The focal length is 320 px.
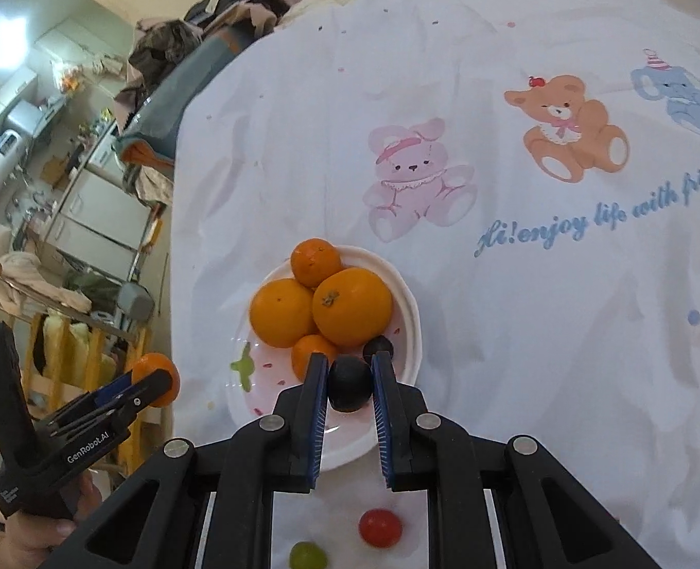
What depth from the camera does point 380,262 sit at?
0.838 ft

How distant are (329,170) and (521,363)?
28.2 centimetres

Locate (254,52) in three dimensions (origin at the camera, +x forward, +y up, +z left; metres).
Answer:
(0.529, 0.502, 0.207)

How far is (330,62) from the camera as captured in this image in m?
0.419

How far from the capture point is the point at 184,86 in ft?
1.496

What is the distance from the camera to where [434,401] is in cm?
20.5

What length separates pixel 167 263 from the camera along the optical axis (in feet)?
5.776

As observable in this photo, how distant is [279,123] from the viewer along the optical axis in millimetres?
437

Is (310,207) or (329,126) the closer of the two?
(310,207)

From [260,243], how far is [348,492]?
0.280m

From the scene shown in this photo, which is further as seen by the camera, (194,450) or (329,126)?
(329,126)

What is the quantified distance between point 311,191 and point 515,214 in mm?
228

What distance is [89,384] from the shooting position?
1.119m

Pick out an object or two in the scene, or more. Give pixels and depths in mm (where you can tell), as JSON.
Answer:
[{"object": "small dark round fruit", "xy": [349, 383], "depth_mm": 114}, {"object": "red cherry tomato", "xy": [380, 527], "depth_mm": 170}, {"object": "green grape", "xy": [306, 557]}, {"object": "white cartoon-print cloth", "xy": [542, 326], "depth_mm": 178}]

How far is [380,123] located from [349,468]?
0.354 metres

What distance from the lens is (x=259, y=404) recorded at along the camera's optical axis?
0.904ft

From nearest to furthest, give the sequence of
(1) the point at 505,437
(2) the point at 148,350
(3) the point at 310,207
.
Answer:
(1) the point at 505,437
(3) the point at 310,207
(2) the point at 148,350

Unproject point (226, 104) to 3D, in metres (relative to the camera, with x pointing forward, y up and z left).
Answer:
(0.454, 0.310, 0.214)
